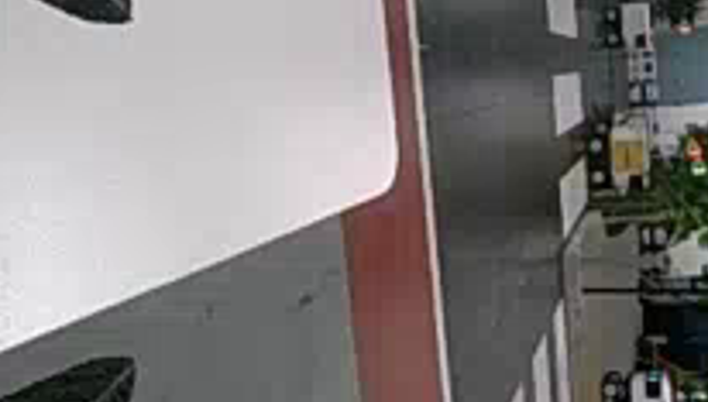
The spot at pixel (407, 201) sits 3.12 metres from the camera.
From the look of it, the spot at pixel (424, 108) is 3.31 metres from the camera.
As for the spot at pixel (321, 331) and the spot at pixel (338, 166), the farther away is the spot at pixel (321, 331).
Between the spot at pixel (311, 70) and the spot at pixel (256, 338), the object deeper in the scene is the spot at pixel (256, 338).
